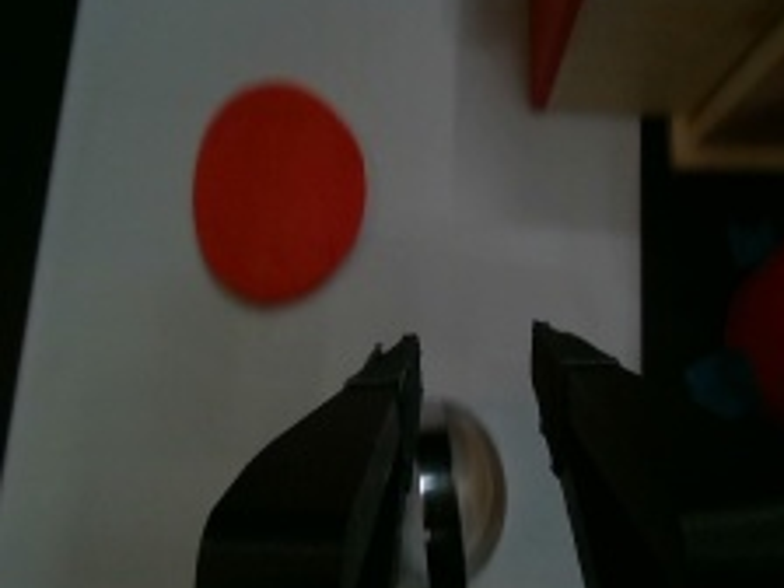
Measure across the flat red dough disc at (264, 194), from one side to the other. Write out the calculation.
Real size ≈ 8.0 cm
Edge pixels: (194, 194), (365, 194)
Apparent size = 365 - 194 = 171 px
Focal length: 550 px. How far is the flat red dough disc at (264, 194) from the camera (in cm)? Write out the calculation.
Distance from the camera = focal length · real size / apparent size = 550 · 8.0 / 171 = 25.7 cm
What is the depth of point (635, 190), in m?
0.278
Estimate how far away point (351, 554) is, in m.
0.076
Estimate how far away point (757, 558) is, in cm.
7.1
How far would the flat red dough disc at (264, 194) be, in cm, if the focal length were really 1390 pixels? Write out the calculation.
Distance from the camera = focal length · real size / apparent size = 1390 · 8.0 / 171 = 65.0 cm
